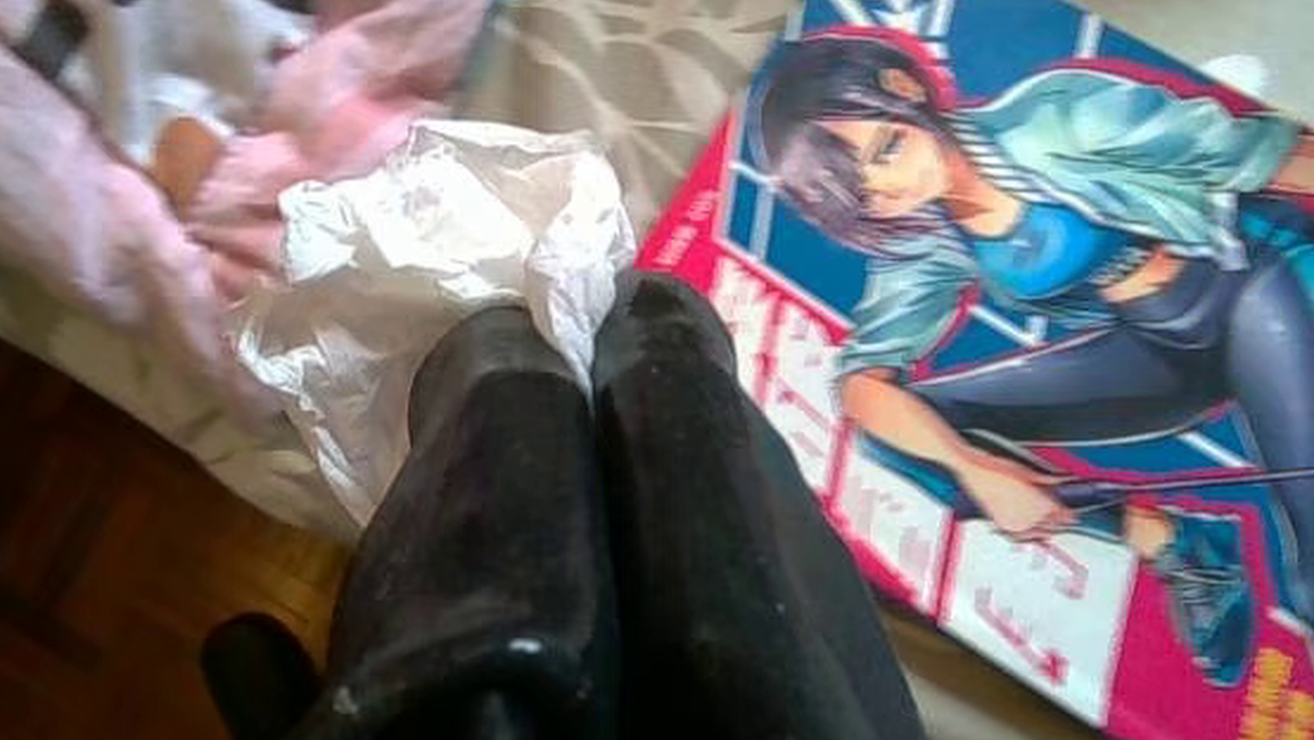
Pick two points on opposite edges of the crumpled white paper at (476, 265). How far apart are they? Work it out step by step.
Physical size ~ 4.6 cm
Endpoints: (274, 387), (617, 181)
Size in pixels = sqrt((617 - 274)**2 + (387 - 181)**2) = 400 px
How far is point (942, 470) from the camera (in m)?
0.236
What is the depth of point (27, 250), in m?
0.240
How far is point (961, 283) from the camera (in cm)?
23.6
